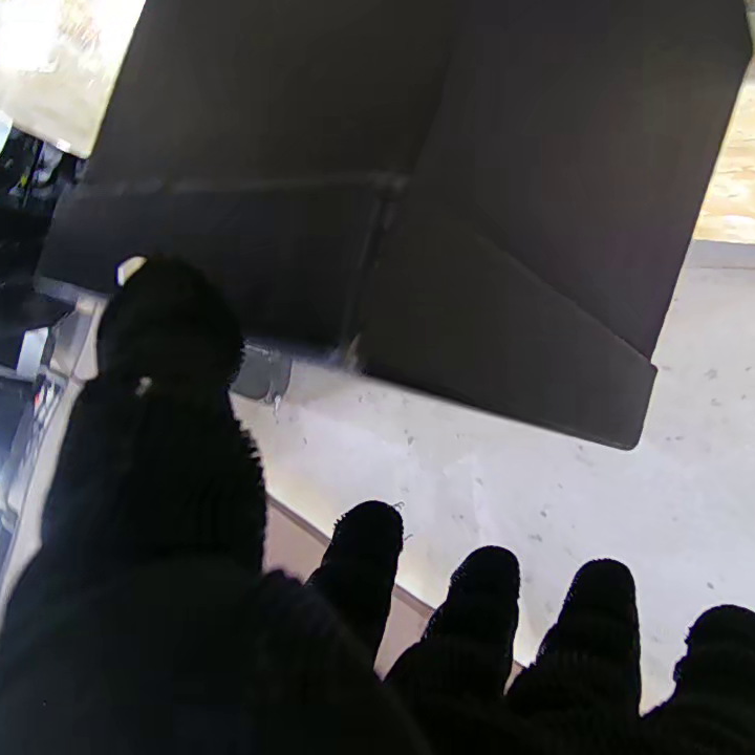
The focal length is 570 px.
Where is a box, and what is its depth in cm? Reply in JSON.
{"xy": [418, 211], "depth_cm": 9.4}
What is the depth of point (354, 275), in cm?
9.1
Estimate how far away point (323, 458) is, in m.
0.57
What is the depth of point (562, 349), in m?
0.13
